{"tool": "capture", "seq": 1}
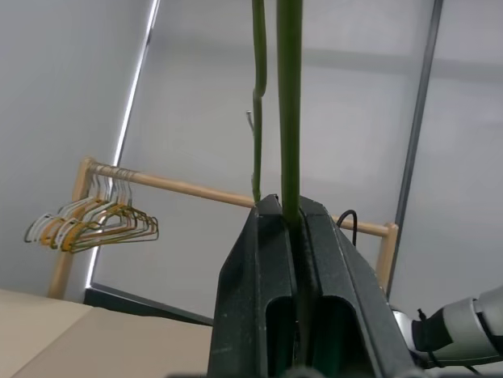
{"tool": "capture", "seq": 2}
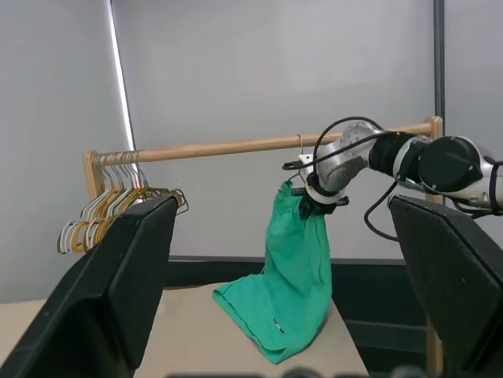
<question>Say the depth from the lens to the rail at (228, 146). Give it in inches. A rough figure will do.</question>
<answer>28 inches.</answer>
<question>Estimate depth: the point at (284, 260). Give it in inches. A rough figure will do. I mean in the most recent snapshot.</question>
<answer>25 inches.</answer>
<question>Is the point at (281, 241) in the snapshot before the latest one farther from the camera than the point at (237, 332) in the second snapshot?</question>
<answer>No.</answer>
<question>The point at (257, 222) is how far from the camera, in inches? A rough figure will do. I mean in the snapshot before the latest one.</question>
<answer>3 inches.</answer>
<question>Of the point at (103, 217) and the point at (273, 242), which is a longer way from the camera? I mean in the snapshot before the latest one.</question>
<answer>The point at (103, 217).</answer>
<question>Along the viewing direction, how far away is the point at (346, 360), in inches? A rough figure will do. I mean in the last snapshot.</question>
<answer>17 inches.</answer>
